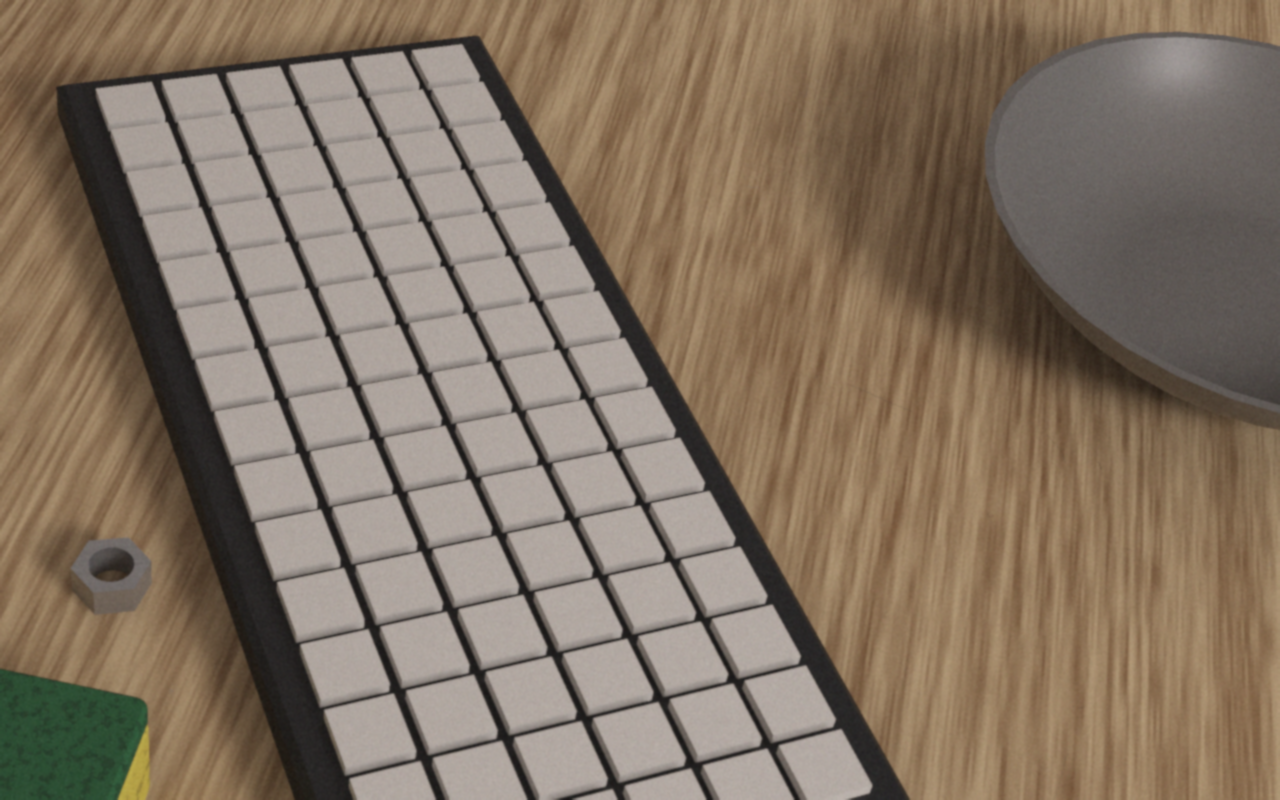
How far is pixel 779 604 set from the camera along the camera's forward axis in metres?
0.520

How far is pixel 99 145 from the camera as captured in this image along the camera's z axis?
23.75 inches

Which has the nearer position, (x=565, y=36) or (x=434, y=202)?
(x=434, y=202)

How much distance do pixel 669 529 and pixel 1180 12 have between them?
0.340 metres

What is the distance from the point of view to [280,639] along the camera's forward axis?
49.1 centimetres

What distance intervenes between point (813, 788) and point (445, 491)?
0.385ft

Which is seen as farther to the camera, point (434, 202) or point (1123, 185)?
point (1123, 185)

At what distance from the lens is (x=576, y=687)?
1.614 feet

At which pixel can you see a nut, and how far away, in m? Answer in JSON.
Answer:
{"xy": [111, 560], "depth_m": 0.513}

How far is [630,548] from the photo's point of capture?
1.713 ft

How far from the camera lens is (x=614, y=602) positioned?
0.513 meters

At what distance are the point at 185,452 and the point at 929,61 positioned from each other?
1.006 ft

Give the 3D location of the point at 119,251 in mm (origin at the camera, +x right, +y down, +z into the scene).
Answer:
(-139, -40, 575)

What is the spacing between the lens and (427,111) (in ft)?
2.069

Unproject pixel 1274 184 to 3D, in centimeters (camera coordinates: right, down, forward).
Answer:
(20.1, -6.8, 68.1)

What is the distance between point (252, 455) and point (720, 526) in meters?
0.116

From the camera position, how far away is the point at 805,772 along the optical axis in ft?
1.583
